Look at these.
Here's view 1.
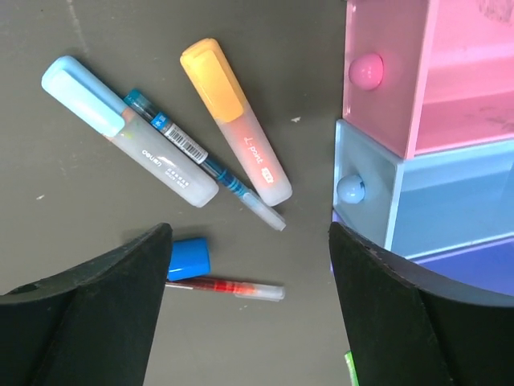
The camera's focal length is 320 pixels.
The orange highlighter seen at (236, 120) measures 2.2 cm across.
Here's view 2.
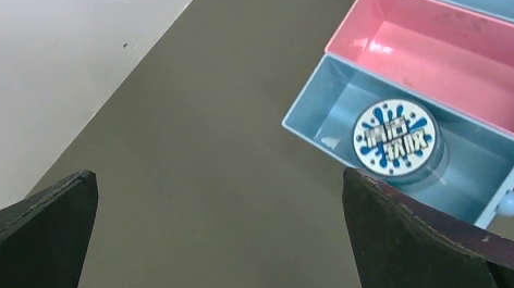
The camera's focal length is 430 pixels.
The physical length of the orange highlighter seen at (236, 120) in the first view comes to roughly 11.7 cm.
